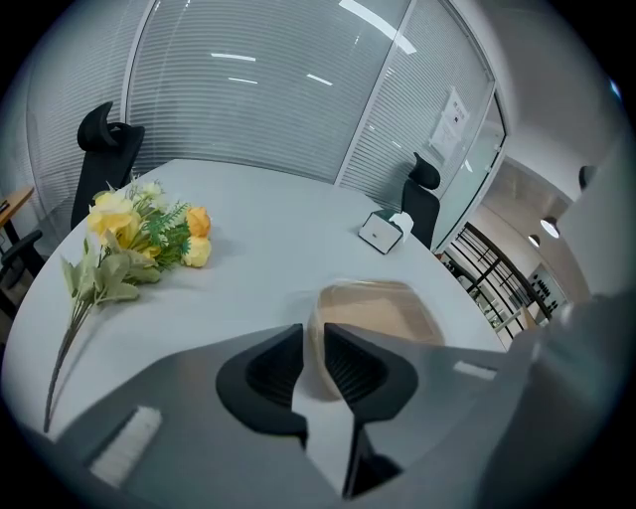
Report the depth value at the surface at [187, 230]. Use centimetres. approx. 14.1 centimetres
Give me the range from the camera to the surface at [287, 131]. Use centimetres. approx. 53.9 centimetres
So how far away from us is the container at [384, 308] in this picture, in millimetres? approx. 196 millimetres
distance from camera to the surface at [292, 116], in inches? approx. 19.7 inches
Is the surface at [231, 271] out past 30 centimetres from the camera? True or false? false
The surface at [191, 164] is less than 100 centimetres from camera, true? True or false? true
